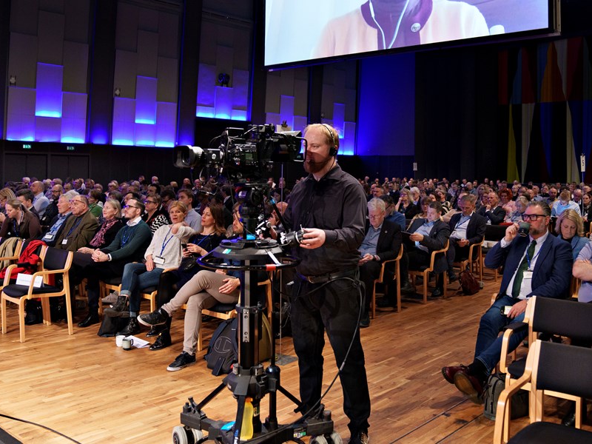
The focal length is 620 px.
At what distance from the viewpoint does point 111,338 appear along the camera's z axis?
5.20m

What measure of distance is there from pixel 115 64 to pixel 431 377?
13.3m

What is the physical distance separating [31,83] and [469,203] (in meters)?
10.9

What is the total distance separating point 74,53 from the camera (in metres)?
14.6

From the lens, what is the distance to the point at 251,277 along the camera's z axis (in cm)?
247

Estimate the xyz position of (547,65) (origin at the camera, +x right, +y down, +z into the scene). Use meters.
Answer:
(7.65, -4.75, 18.63)

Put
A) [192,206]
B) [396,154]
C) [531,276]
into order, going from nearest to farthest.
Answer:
[531,276] → [192,206] → [396,154]

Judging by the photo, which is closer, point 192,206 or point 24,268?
point 24,268

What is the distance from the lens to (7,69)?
13.8m

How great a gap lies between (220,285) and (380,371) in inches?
52.1

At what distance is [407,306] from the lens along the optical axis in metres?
6.41

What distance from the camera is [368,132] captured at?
22059 mm

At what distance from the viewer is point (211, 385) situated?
4061mm

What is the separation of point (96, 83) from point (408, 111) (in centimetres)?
1075

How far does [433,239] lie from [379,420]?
3353 mm

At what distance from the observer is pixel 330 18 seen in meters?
9.56

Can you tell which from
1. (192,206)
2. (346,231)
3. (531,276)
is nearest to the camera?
(346,231)

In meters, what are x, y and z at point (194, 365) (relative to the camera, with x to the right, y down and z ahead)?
(-0.72, 1.03, 4.48)

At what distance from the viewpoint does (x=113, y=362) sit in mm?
4552

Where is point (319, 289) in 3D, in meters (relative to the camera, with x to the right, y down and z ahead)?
(0.10, 0.30, 2.77)

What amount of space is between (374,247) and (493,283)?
242cm

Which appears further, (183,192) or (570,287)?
(183,192)

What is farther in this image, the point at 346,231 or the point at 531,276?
the point at 531,276
